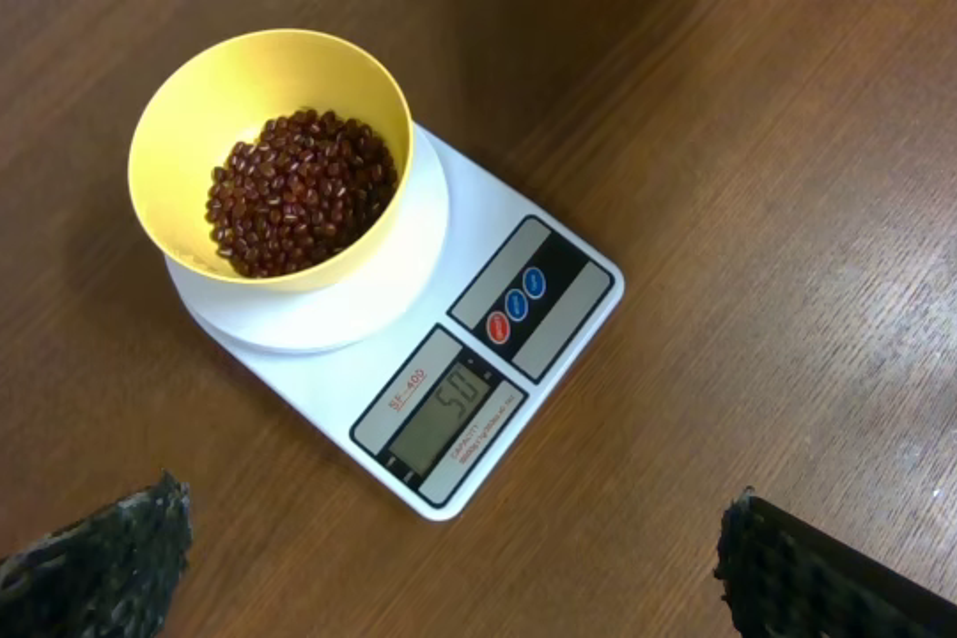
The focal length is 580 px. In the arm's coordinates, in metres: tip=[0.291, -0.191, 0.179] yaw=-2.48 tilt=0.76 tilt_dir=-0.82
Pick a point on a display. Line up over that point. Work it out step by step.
Display: at (445, 413)
Where the gripper would land: (493, 508)
Gap right in the image ≈ -0.022 m
Gap up in the image ≈ 0.043 m
Image right, in the arm's axes = (cos(yaw), sin(yaw)) = (cos(-2.48), sin(-2.48)) = (-0.789, -0.614)
Image up, in the arm's axes = (-sin(yaw), cos(yaw)) = (0.614, -0.789)
Move = gap right × image right + gap up × image up = -0.022 × (-0.789, -0.614) + 0.043 × (0.614, -0.789) = (0.044, -0.020) m
New position = tip + move = (0.291, -0.191) + (0.044, -0.020) = (0.335, -0.211) m
Length of the move = √(0.044² + (-0.020)²) = 0.048 m
Lined up before the move (within 0.02 m)? 0.048 ≥ 0.02, so no
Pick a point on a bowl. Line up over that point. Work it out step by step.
Bowl: at (268, 73)
Where the gripper would land: (493, 508)
Gap right in the image ≈ -0.102 m
Gap up in the image ≈ 0.191 m
Image right, in the arm's axes = (cos(yaw), sin(yaw)) = (cos(-2.48), sin(-2.48)) = (-0.789, -0.614)
Image up, in the arm's axes = (-sin(yaw), cos(yaw)) = (0.614, -0.789)
Move = gap right × image right + gap up × image up = -0.102 × (-0.789, -0.614) + 0.191 × (0.614, -0.789) = (0.198, -0.088) m
New position = tip + move = (0.291, -0.191) + (0.198, -0.088) = (0.489, -0.279) m
Length of the move = √(0.198² + (-0.088)²) = 0.217 m
Lined up before the move (within 0.02 m)? 0.217 ≥ 0.02, so no
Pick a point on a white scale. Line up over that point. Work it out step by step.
White scale: at (417, 355)
Where the gripper would land: (493, 508)
Gap right in the image ≈ -0.036 m
Gap up in the image ≈ 0.070 m
Image right, in the arm's axes = (cos(yaw), sin(yaw)) = (cos(-2.48), sin(-2.48)) = (-0.789, -0.614)
Image up, in the arm's axes = (-sin(yaw), cos(yaw)) = (0.614, -0.789)
Move = gap right × image right + gap up × image up = -0.036 × (-0.789, -0.614) + 0.070 × (0.614, -0.789) = (0.071, -0.033) m
New position = tip + move = (0.291, -0.191) + (0.071, -0.033) = (0.362, -0.224) m
Length of the move = √(0.071² + (-0.033)²) = 0.078 m
Lined up before the move (within 0.02 m)? 0.078 ≥ 0.02, so no
